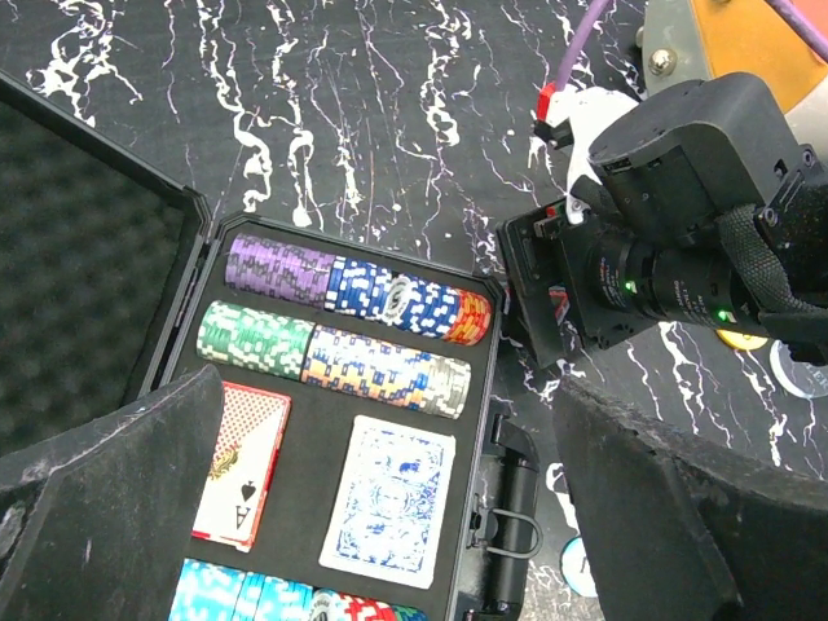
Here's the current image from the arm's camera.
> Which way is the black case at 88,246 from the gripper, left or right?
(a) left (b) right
a
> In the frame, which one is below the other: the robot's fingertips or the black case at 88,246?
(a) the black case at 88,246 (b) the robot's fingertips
b
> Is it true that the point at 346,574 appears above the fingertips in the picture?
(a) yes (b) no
b
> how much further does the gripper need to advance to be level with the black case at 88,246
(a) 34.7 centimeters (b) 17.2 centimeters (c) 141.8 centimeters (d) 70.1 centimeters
b
